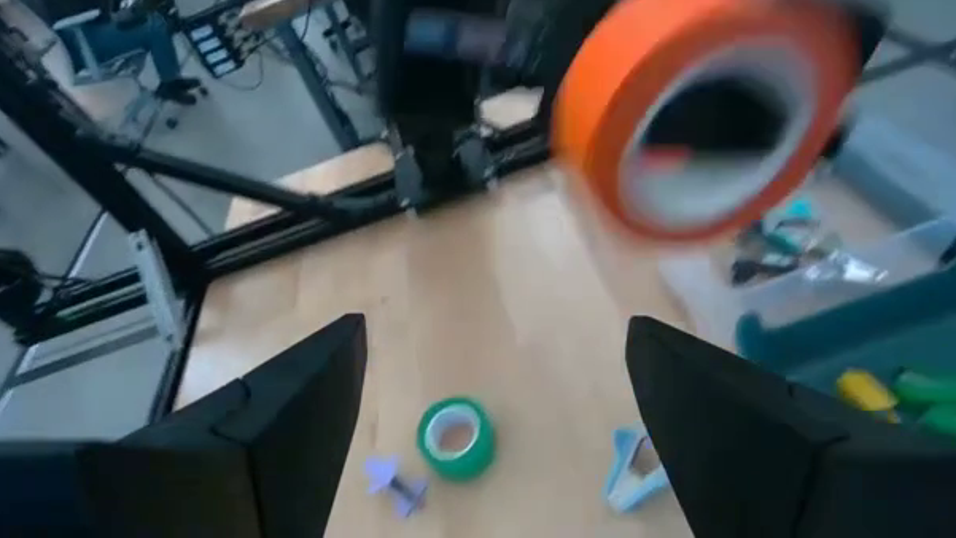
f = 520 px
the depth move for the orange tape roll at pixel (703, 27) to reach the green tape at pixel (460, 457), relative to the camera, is farther
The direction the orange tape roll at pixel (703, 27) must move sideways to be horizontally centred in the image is left.
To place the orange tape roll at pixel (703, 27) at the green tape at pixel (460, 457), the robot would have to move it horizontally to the left in the image.
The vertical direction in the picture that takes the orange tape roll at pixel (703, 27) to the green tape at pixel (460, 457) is down.
